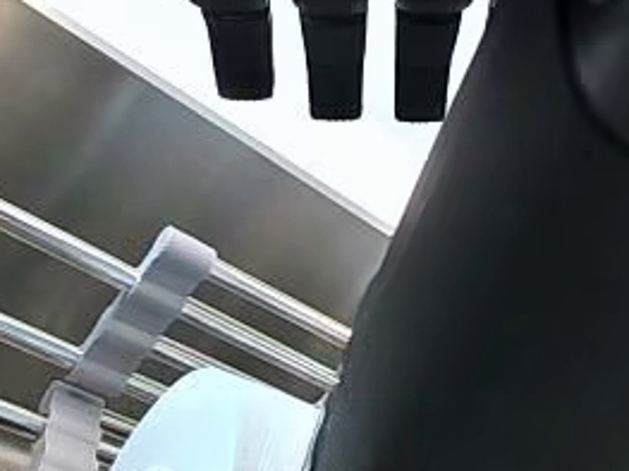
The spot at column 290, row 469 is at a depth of 0.151 m.
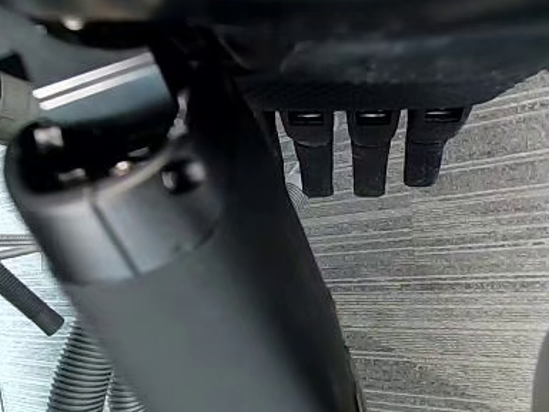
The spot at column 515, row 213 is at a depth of 0.530 m.
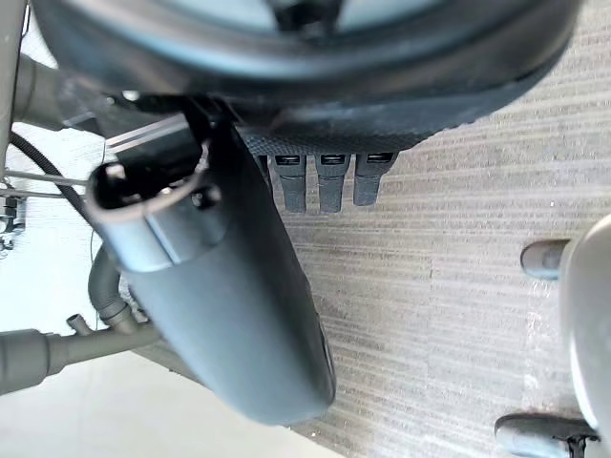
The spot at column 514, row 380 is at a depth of 0.521 m.
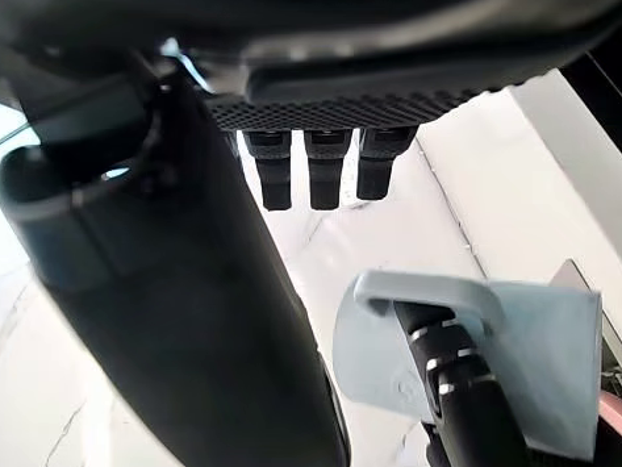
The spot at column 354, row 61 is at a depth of 0.050 m.
